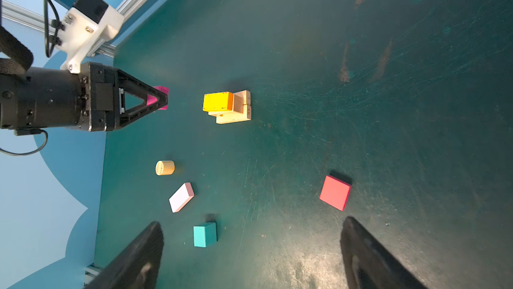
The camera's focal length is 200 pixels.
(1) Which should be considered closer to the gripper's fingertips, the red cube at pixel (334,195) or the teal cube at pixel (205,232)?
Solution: the red cube
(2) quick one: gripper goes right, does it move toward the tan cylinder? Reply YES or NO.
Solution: NO
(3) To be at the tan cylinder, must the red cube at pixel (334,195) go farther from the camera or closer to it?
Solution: farther
